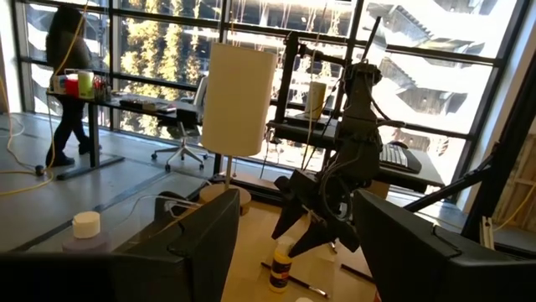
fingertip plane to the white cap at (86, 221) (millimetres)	172
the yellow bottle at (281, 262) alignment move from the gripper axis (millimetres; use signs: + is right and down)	(8, 277)
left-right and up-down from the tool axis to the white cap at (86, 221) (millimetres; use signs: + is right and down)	(-227, 128)
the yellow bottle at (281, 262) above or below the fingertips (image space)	below
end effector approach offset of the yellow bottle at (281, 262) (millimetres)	274
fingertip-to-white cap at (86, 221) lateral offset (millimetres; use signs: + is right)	-227
